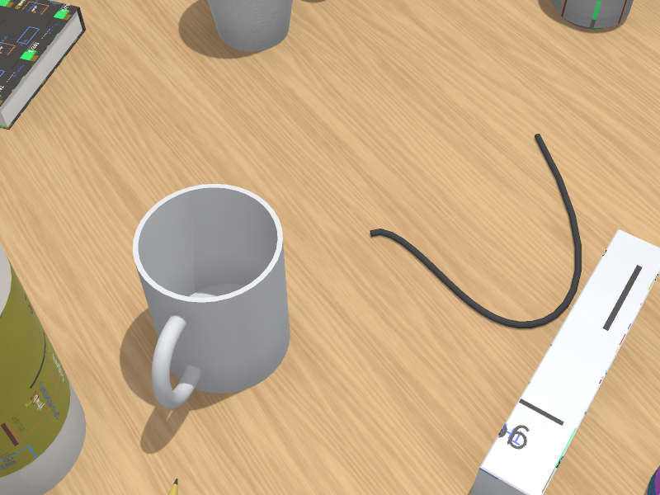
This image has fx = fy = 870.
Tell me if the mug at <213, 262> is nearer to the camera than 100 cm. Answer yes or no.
Yes
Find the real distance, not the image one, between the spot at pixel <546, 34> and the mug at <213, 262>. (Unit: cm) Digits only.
37.8
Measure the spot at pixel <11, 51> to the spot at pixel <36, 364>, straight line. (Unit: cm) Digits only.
35.8
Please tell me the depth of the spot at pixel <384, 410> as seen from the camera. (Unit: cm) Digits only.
53.7
